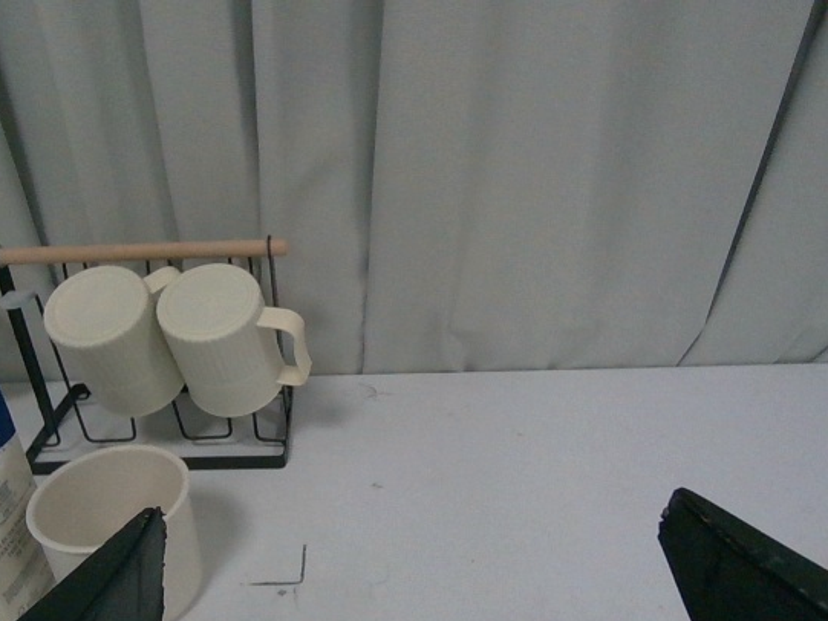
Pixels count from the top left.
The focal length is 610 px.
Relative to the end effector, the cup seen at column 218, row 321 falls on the left.
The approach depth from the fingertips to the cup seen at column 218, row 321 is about 12 inches.
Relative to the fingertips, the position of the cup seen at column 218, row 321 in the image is higher.
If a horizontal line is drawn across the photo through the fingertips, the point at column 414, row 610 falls below it.
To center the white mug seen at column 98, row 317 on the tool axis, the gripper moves 7 inches to the left and 4 inches down.
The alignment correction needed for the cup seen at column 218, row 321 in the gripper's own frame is 4 inches to the left and 4 inches down.
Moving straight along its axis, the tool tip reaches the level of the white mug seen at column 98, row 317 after 12 inches.
